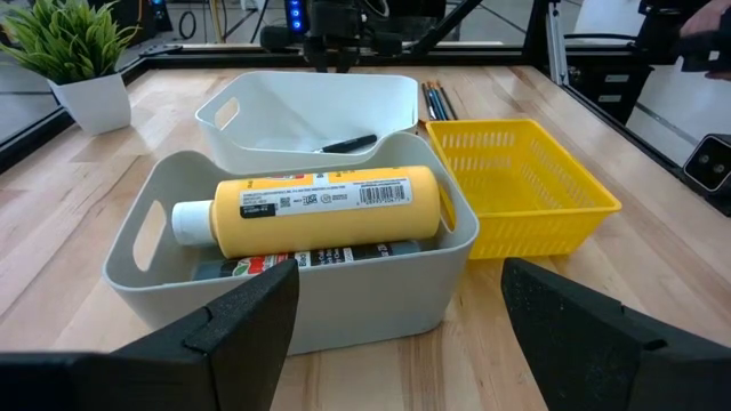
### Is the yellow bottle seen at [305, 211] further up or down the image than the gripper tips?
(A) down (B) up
(B)

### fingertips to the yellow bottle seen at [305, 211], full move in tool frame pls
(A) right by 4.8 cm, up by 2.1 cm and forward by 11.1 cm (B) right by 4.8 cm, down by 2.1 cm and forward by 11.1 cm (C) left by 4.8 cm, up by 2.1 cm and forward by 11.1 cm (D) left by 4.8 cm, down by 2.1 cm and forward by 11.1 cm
(D)

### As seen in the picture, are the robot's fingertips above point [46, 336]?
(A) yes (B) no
(A)

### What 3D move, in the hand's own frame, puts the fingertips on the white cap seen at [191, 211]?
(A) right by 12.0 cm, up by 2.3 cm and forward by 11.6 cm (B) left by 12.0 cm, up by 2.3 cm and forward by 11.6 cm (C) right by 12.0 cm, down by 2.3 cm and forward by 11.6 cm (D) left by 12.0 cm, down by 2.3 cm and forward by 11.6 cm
(D)

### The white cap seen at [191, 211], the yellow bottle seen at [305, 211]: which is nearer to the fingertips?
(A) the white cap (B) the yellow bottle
(B)

